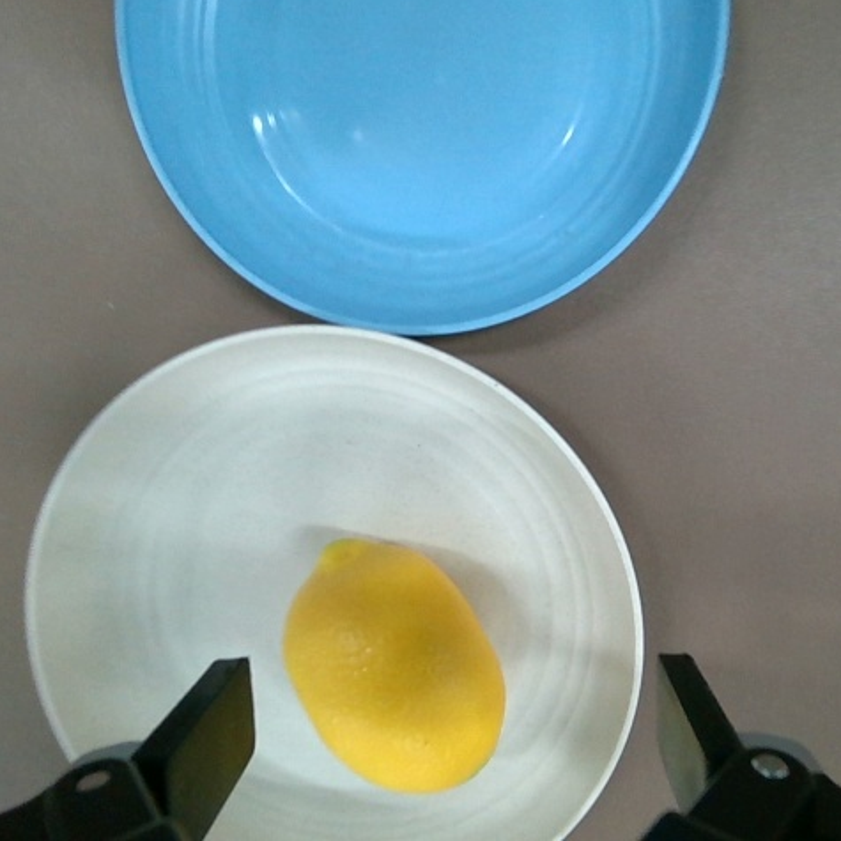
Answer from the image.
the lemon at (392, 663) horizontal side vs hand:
left
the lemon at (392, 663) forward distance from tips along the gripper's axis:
4.3 centimetres
